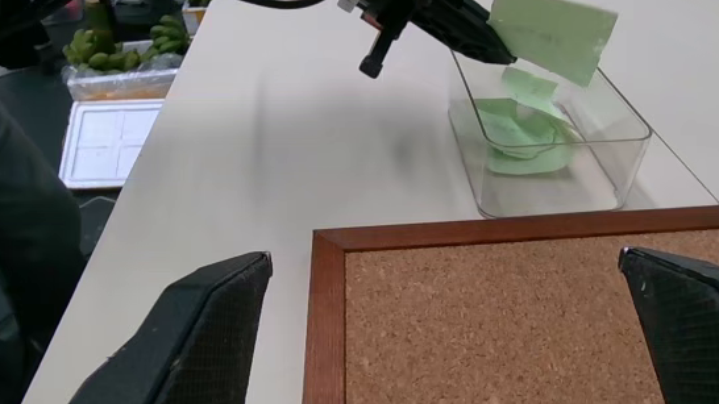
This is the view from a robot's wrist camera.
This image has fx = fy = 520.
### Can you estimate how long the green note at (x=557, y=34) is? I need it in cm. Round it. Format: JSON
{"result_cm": 7}

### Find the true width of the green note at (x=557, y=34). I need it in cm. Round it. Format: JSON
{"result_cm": 4}

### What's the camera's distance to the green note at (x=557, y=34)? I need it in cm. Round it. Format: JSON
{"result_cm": 32}

